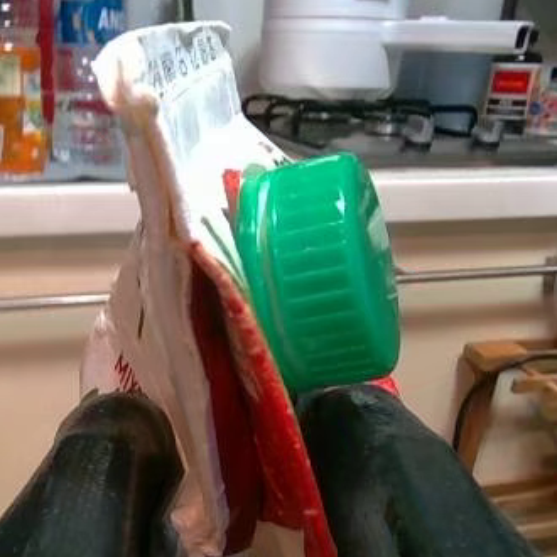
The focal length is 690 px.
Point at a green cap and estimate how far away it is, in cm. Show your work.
Position in the image: (313, 238)
Edges: (296, 164), (343, 384)
Span in the image = √((343 - 296)² + (384 - 164)²) = 225 px
Actual span ≈ 2.6 cm
Distance = focal length × actual span / span in the image = 690 × 2.6 / 225 = 8.0 cm
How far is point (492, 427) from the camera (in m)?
0.687
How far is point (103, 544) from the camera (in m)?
0.063
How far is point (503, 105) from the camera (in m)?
0.840
